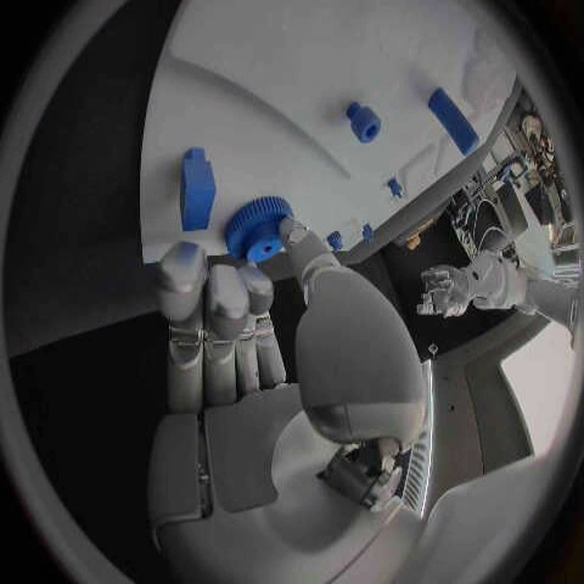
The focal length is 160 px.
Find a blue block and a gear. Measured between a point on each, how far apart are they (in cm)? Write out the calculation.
Blue block: at (197, 187), depth ≈ 5.1 cm
Gear: at (257, 226), depth ≈ 11.7 cm
Gap across the image ≈ 1.3 cm
Depth gap = 11.7 - 5.1 = 6.6 cm
Distance = √(gap across the image² + depth gap²) = √(1.3² + 6.6²) = 6.7 cm
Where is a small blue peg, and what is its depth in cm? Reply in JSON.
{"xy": [363, 122], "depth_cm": 5.4}
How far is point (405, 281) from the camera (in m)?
2.391
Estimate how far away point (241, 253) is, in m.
0.134
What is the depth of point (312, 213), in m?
0.160
